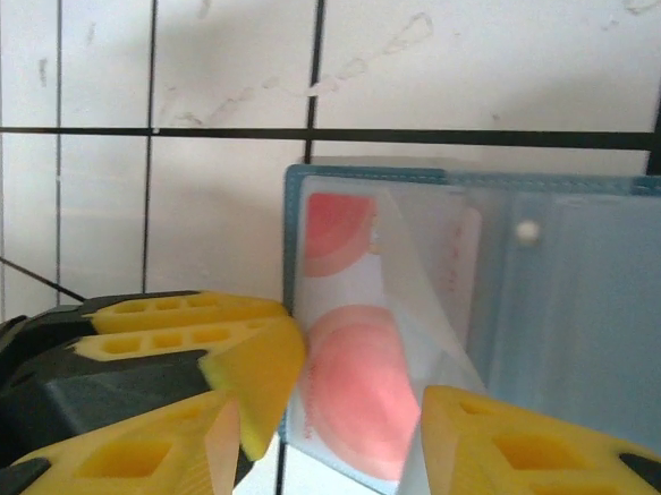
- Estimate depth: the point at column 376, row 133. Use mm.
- about 141 mm
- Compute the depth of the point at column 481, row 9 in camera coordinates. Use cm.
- about 12.0 cm
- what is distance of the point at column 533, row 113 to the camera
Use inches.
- about 4.5 in
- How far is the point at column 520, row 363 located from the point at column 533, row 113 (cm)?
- about 6.3 cm
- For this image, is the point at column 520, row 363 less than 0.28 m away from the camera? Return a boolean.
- true
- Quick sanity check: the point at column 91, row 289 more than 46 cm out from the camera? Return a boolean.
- false
